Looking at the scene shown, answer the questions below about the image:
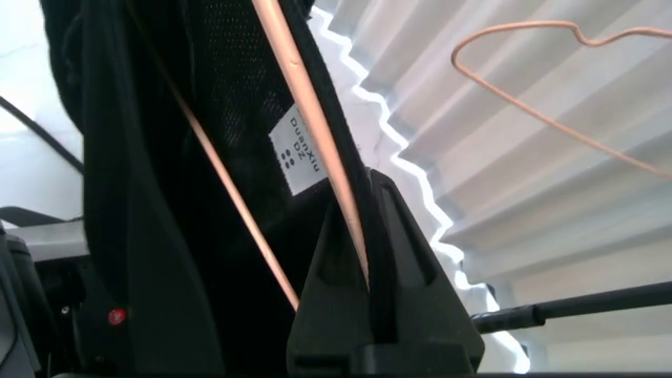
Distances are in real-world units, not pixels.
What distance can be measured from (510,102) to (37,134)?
135.9 cm

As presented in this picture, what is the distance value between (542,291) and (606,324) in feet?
0.64

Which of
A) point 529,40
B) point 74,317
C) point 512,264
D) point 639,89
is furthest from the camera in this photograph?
point 512,264

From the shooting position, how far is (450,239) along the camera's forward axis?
1406 mm

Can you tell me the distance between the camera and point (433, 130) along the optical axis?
141.3cm

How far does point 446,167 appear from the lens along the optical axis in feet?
4.67

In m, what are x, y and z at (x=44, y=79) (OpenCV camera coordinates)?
(-0.859, -0.326, 0.989)

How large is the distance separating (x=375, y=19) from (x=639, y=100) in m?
1.03

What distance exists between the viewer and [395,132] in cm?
159.3

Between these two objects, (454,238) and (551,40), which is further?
(454,238)

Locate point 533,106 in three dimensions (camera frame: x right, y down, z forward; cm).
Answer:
(61.4, -25.6, 104.4)

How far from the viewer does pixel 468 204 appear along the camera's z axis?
1.37m

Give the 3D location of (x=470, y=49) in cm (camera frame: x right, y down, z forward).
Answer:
(46.1, -47.4, 114.9)

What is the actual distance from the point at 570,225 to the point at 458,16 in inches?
30.90

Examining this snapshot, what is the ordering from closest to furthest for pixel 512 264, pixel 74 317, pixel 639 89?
pixel 74 317
pixel 639 89
pixel 512 264

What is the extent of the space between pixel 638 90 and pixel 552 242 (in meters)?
0.49

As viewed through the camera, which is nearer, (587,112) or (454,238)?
(587,112)

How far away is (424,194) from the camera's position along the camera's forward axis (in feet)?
4.94

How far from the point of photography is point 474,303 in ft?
4.45

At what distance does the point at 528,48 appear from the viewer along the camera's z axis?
1.01 metres

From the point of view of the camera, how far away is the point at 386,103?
63.44 inches

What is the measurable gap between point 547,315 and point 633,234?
70.1 centimetres
